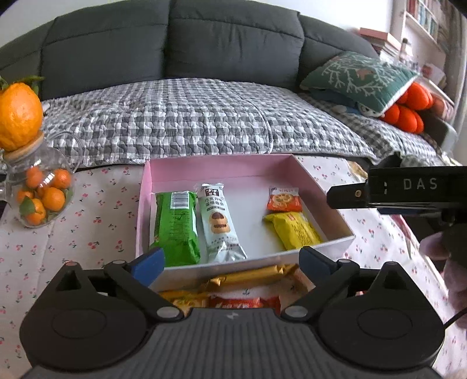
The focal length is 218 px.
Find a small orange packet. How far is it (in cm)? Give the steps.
Position in the image: (284, 199)
Edge pixels: (268, 199), (300, 199)
Apparent size = 300 - 268 = 32 px
Real size: about 4.9 cm
Distance = focal length * real size / apparent size = 218 * 4.9 / 32 = 33.4 cm
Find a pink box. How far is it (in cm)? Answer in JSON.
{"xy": [222, 166], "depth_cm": 35.6}
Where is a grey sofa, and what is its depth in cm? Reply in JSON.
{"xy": [175, 58], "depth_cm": 69.3}
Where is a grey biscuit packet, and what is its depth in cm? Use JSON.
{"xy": [219, 222], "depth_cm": 25.4}
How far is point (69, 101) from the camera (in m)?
0.528
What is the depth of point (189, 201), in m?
0.255
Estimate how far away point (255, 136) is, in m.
0.412
